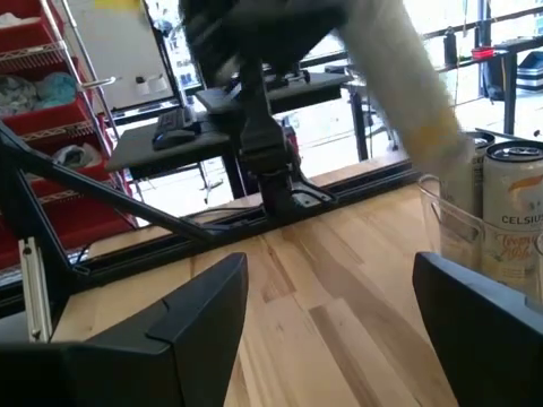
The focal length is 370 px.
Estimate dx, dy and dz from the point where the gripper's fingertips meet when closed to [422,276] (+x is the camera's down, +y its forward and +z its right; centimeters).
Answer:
(0.1, -1.2, 2.1)

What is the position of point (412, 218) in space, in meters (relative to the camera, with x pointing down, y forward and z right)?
(0.024, 0.561, 0.223)

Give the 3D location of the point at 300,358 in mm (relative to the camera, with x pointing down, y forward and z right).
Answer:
(157, 366, 30)

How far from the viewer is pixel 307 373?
13.72 inches

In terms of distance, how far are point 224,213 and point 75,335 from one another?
319 millimetres

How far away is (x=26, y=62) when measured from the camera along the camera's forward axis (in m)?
2.128

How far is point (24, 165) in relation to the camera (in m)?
0.515

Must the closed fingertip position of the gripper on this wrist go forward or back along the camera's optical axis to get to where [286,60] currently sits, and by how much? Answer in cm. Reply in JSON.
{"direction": "forward", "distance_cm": 14.3}

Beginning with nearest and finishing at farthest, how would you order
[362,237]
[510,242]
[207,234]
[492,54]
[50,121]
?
[510,242], [362,237], [207,234], [50,121], [492,54]

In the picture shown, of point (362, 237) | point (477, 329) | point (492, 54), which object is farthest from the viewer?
point (492, 54)

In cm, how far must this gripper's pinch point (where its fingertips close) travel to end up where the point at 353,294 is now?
34.8

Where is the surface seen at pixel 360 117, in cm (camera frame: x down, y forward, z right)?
(-62.4, 259.1, 64.5)

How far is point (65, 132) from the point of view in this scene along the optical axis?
2145 mm

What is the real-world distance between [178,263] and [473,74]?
157.05 inches

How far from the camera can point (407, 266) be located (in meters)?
0.457

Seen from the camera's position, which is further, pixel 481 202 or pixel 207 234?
pixel 207 234

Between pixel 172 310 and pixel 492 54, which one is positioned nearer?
pixel 172 310

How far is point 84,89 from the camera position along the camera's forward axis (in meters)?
2.204

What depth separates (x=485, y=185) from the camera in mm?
330

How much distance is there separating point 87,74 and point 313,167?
5.746 ft

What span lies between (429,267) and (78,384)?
0.080 m

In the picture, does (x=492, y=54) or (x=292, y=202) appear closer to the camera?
(x=292, y=202)

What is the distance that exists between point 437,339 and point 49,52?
8.230 feet

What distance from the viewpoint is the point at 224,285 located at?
82 mm

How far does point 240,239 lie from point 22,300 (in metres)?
0.335

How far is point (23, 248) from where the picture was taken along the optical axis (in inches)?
21.36

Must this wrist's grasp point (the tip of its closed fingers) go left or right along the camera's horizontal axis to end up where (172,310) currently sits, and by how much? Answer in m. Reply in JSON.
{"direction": "left", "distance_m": 0.038}
